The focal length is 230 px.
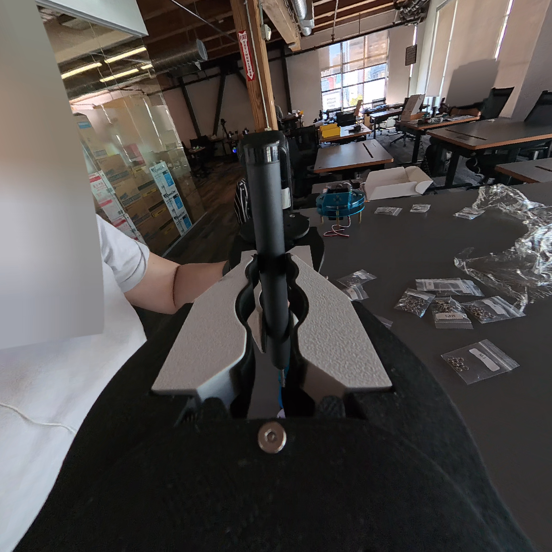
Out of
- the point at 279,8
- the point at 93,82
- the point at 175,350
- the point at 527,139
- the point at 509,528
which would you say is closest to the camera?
the point at 509,528

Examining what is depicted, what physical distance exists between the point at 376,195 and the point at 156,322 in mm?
2044

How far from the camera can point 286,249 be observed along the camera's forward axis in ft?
0.760

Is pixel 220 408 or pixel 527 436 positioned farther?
pixel 527 436

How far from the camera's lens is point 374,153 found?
252.1 centimetres

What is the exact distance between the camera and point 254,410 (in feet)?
0.911

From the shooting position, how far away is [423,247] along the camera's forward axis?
479 millimetres

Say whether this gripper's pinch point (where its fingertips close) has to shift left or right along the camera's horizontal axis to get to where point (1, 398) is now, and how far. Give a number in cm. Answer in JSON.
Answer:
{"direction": "left", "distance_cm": 18.7}

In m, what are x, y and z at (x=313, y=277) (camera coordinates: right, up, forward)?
(0.018, 0.000, 0.110)

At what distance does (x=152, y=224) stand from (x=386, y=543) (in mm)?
3481

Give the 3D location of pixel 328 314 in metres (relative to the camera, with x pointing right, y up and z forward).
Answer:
(0.020, -0.015, 0.089)

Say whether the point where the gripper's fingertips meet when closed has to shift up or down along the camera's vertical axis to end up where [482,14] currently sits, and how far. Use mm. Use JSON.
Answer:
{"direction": "up", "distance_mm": 5032}

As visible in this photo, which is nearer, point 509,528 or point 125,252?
point 509,528

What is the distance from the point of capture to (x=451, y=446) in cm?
5.2

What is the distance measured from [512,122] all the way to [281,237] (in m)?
3.841

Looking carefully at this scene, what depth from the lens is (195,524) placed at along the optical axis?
0.129 ft

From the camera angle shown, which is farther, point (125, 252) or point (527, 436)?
point (125, 252)

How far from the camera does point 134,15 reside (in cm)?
280.1

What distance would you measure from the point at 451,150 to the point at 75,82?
12.628ft

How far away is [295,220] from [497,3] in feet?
24.229

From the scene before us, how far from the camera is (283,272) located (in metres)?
0.140

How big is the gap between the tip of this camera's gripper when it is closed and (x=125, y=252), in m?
0.314

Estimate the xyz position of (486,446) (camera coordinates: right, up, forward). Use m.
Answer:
(0.193, -0.157, 0.213)

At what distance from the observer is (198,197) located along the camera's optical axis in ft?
13.483

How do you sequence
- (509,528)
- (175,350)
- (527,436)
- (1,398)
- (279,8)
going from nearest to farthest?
1. (509,528)
2. (175,350)
3. (1,398)
4. (527,436)
5. (279,8)

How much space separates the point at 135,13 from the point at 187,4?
1861mm

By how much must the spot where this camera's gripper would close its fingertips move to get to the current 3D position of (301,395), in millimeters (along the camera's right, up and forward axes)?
(28, -136, 85)
